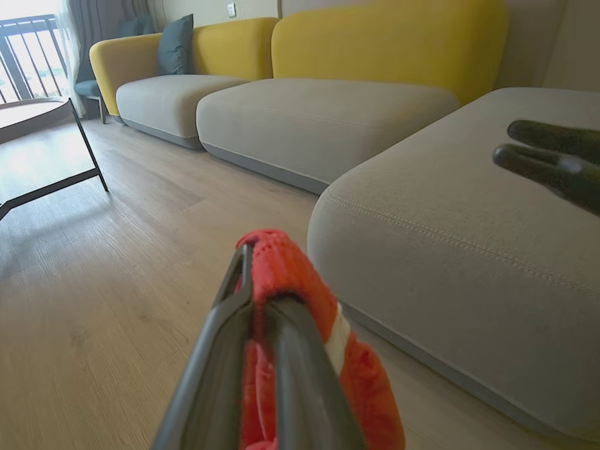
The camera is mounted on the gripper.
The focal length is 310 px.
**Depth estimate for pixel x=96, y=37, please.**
8.8 feet

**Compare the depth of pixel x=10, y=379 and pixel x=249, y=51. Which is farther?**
pixel x=249, y=51

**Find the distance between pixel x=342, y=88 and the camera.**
4.2 feet

